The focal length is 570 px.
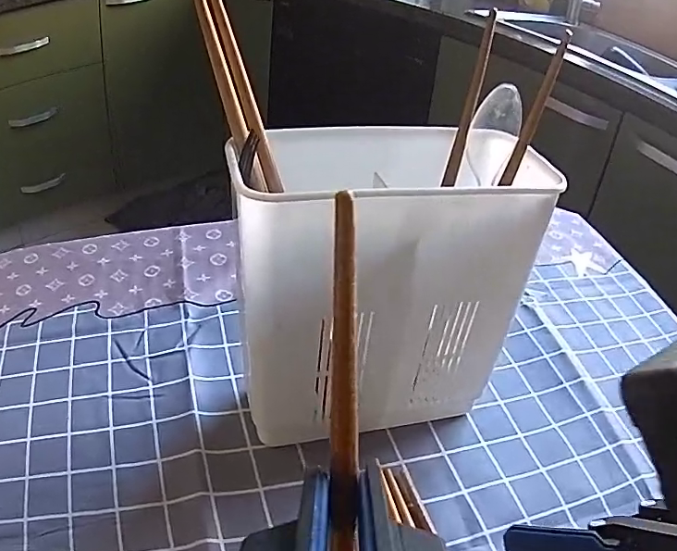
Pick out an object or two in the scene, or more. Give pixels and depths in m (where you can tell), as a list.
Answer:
- spoon (495, 118): 0.266 m
- brown chopstick (342, 342)
- white utensil caddy (390, 285): 0.245 m

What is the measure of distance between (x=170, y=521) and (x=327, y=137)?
203mm

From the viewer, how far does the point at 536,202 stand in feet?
0.770

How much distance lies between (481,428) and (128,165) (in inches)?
66.25

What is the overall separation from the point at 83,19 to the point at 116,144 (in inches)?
16.98

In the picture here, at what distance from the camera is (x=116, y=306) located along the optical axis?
15.12 inches

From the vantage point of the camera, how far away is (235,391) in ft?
1.093

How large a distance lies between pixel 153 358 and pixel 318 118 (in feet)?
3.935

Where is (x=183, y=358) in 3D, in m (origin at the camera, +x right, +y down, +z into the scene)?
(-0.098, 0.051, 0.349)

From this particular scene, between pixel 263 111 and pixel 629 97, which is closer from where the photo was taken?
pixel 629 97

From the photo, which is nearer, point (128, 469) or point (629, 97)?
point (128, 469)

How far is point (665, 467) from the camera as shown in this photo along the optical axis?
0.411 ft

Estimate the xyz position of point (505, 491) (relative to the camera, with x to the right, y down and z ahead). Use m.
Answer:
(0.093, 0.117, 0.288)

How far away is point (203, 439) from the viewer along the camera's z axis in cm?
30.1

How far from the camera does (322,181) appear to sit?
269mm

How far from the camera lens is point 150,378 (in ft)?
1.098

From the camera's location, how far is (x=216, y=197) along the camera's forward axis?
1.876 meters

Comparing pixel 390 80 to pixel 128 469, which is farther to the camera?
pixel 390 80
